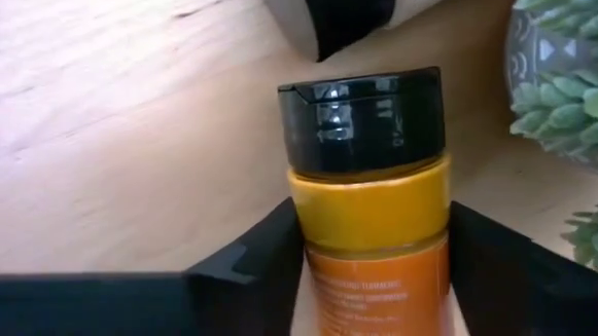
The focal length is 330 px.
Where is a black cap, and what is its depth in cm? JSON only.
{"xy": [364, 120], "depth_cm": 7.6}
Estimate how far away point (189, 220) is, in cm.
11.2
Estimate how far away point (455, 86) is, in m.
0.127
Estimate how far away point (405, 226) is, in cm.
8.0
